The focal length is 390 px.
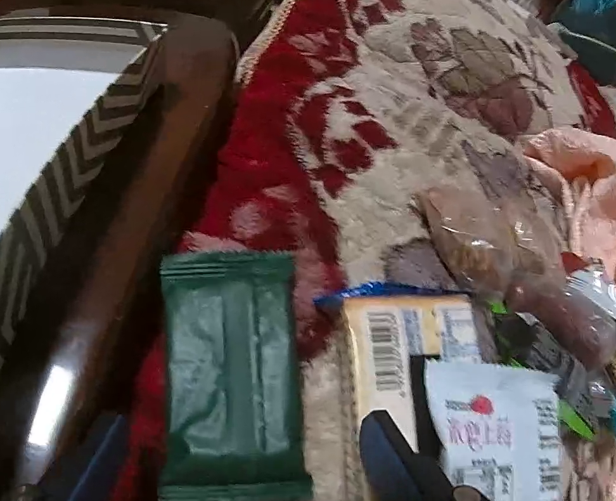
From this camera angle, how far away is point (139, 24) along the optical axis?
0.569ft

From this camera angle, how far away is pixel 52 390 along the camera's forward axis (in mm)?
98

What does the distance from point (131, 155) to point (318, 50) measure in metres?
0.243

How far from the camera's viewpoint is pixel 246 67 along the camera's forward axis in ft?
0.991

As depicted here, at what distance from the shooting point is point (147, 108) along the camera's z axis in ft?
0.611

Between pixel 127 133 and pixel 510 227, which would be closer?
pixel 127 133

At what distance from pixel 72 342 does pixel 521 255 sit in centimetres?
22.8

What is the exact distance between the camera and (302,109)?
0.254m

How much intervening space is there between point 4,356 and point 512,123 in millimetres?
500

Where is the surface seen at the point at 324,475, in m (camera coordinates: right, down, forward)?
(0.008, 0.082, 0.126)

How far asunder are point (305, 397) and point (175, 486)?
0.194 feet

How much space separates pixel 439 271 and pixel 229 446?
0.457 ft

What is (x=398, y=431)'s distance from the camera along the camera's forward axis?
0.098 metres

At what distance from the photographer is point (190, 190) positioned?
17.6 centimetres

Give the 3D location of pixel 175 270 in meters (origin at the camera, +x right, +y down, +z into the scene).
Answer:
(-0.052, 0.007, 0.146)

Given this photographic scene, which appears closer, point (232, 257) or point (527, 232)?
point (232, 257)

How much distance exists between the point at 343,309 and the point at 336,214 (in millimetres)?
74

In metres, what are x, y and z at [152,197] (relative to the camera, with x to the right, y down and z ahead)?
(-0.065, -0.024, 0.155)

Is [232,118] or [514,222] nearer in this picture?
[514,222]

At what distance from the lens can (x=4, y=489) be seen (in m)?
0.073

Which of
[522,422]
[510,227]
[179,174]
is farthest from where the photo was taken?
[510,227]

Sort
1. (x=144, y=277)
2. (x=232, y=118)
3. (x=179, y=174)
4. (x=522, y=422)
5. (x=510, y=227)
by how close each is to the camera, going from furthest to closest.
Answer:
(x=232, y=118) > (x=510, y=227) > (x=179, y=174) > (x=144, y=277) > (x=522, y=422)

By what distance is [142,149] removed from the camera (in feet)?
0.551
